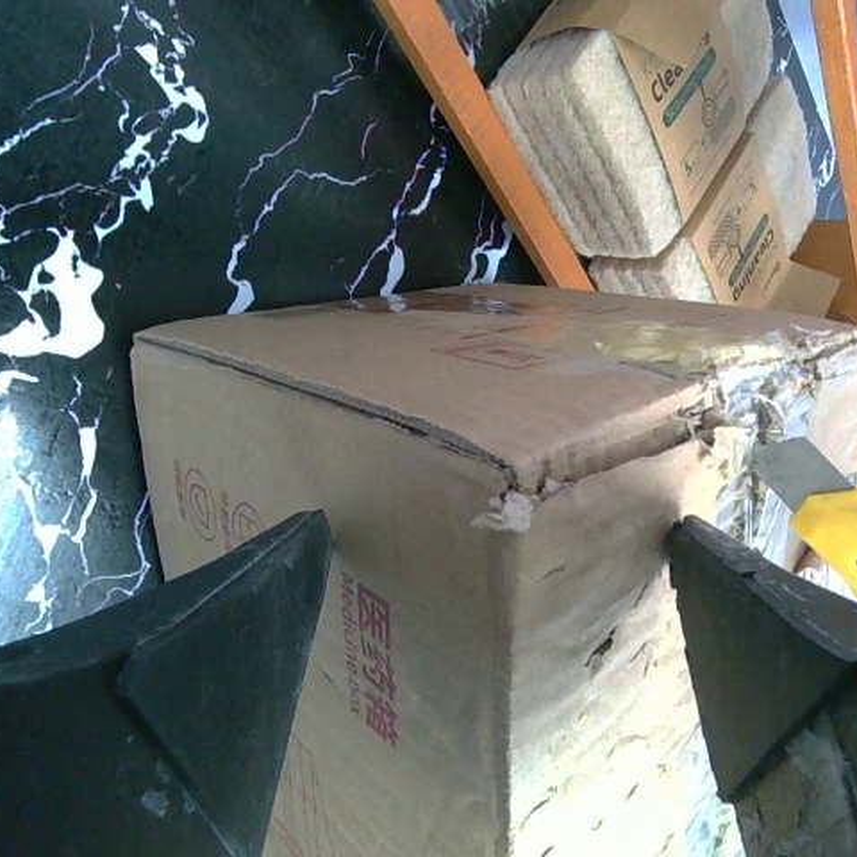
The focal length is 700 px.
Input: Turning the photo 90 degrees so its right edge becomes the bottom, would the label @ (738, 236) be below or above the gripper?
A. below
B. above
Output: A.
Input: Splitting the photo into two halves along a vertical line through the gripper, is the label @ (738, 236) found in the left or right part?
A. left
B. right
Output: B.
